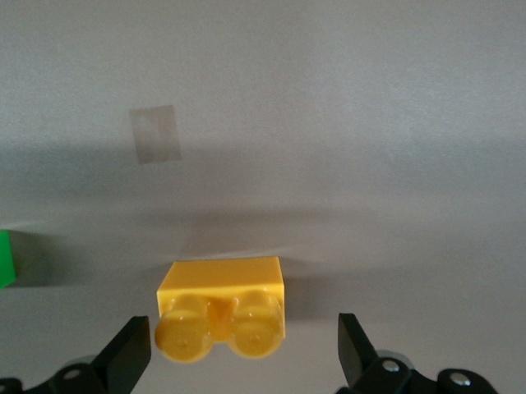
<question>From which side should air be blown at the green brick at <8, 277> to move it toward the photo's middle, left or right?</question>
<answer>left</answer>
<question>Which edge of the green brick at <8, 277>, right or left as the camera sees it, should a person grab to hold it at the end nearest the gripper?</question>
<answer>right</answer>
